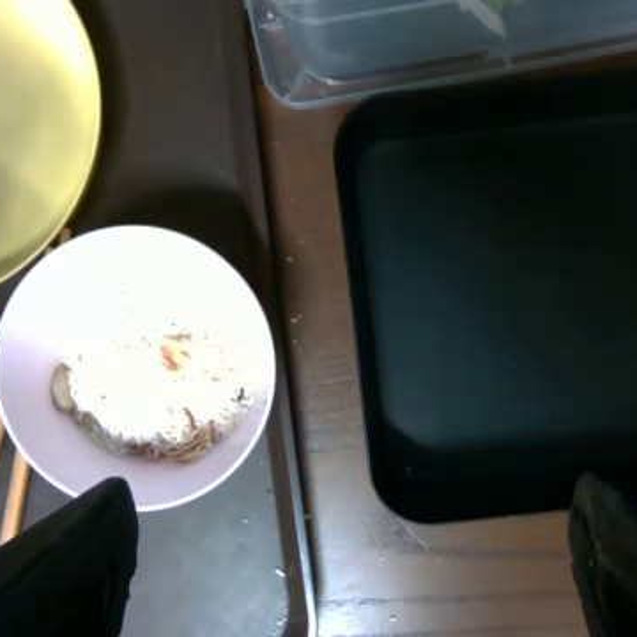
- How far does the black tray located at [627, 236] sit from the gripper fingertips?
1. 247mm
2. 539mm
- 1
